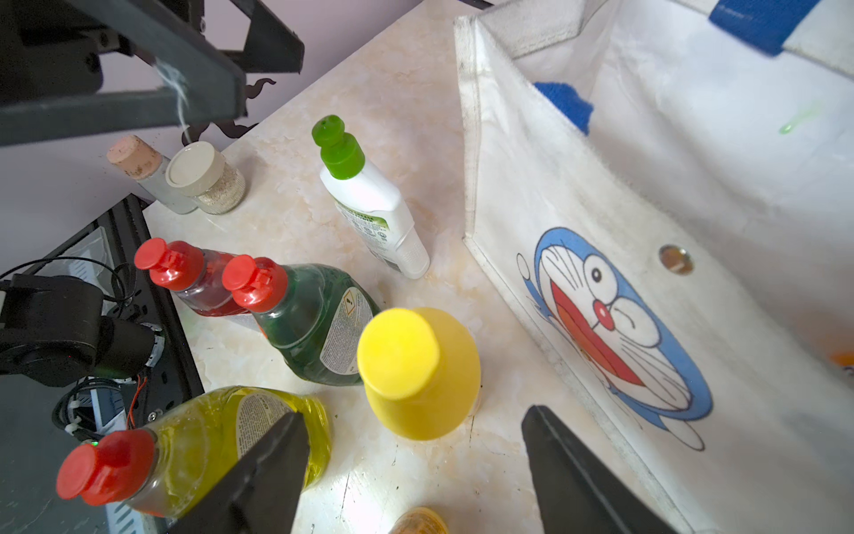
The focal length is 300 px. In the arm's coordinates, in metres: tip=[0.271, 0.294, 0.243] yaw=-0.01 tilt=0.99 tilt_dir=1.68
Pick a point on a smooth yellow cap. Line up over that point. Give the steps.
Smooth yellow cap: pixel (398, 343)
Spot straight below the gripper: (428, 429)
Error right in the image ~ -0.005 m
Error up in the image ~ 0.023 m
Image right, in the arm's axes = (cos(yaw), sin(yaw)) = (cos(-0.01), sin(-0.01)) = (1.000, -0.010)
Image up, in the arm's axes = (-sin(yaw), cos(yaw)) = (0.010, 1.000)
Move = error right * image right + error up * image up = -0.005 * (1.000, -0.010) + 0.023 * (0.010, 1.000) = (-0.005, 0.023) m
New position = tip + move = (0.271, 0.294) + (-0.005, 0.023) = (0.266, 0.317) m
Length of the move = sqrt((-0.005)**2 + 0.023**2) = 0.024 m
Lined up before moving (within 0.02 m)? 0.024 >= 0.02, so no
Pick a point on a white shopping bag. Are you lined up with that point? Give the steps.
White shopping bag: pixel (707, 176)
Spot straight below the gripper: (428, 429)
Error right in the image ~ 0.195 m
Error up in the image ~ 0.151 m
Image right, in the arm's axes = (cos(yaw), sin(yaw)) = (cos(-0.01), sin(-0.01)) = (1.000, -0.010)
Image up, in the arm's axes = (-sin(yaw), cos(yaw)) = (0.010, 1.000)
Move = error right * image right + error up * image up = 0.195 * (1.000, -0.010) + 0.151 * (0.010, 1.000) = (0.197, 0.149) m
New position = tip + move = (0.271, 0.294) + (0.197, 0.149) = (0.468, 0.443) m
Length of the move = sqrt(0.197**2 + 0.149**2) = 0.247 m
Lined up (within 0.02 m)? 0.247 >= 0.02, so no
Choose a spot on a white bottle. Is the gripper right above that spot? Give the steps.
White bottle: pixel (369, 199)
Spot straight below the gripper: (428, 429)
Error right in the image ~ -0.055 m
Error up in the image ~ 0.156 m
Image right, in the arm's axes = (cos(yaw), sin(yaw)) = (cos(-0.01), sin(-0.01)) = (1.000, -0.010)
Image up, in the arm's axes = (-sin(yaw), cos(yaw)) = (0.010, 1.000)
Move = error right * image right + error up * image up = -0.055 * (1.000, -0.010) + 0.156 * (0.010, 1.000) = (-0.053, 0.157) m
New position = tip + move = (0.271, 0.294) + (-0.053, 0.157) = (0.218, 0.451) m
Length of the move = sqrt((-0.053)**2 + 0.157**2) = 0.166 m
Lined up (within 0.02 m)? 0.166 >= 0.02, so no
